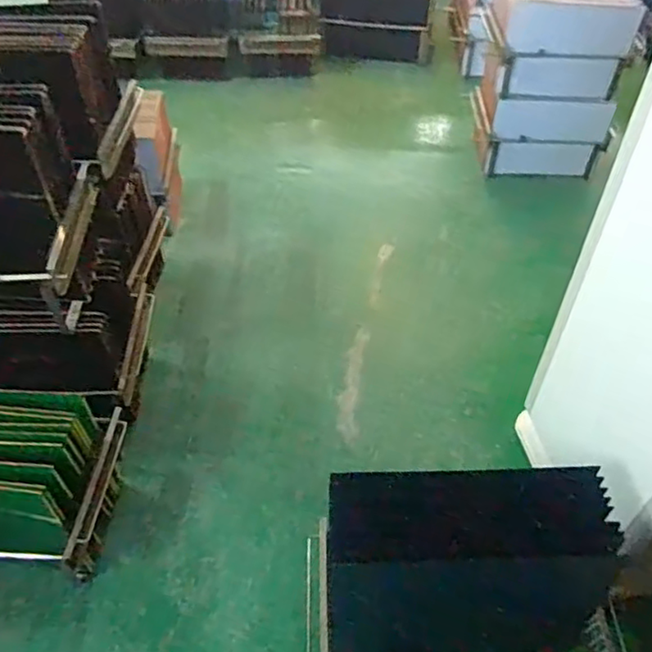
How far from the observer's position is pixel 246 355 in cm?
216.8

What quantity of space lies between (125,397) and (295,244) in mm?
1250

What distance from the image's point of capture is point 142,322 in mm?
1929

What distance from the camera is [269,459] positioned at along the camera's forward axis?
6.039 ft

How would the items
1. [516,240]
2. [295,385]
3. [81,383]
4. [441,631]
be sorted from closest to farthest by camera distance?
[441,631] → [81,383] → [295,385] → [516,240]

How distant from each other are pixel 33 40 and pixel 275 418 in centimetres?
124.7

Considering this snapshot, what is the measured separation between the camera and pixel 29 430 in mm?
1490

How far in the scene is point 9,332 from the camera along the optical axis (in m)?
1.768

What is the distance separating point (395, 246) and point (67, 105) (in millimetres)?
1362

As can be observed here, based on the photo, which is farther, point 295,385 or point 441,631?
point 295,385

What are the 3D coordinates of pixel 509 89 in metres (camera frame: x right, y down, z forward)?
(0.782, -0.986, 2.677)

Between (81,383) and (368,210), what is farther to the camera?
(368,210)

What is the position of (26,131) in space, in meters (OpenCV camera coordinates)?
(-0.648, -0.417, 1.415)

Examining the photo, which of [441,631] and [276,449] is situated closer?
[441,631]

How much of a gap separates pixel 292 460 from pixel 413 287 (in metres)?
1.008

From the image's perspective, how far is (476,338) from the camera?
2274 mm

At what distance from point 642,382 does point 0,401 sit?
5.013 feet

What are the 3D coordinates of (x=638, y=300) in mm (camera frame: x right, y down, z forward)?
(657, -49, 1285)

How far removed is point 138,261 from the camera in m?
2.143

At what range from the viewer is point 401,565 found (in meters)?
1.382

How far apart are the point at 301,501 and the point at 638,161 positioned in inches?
45.45

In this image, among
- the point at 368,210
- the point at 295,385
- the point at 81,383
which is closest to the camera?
the point at 81,383

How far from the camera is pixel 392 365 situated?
2.057 meters
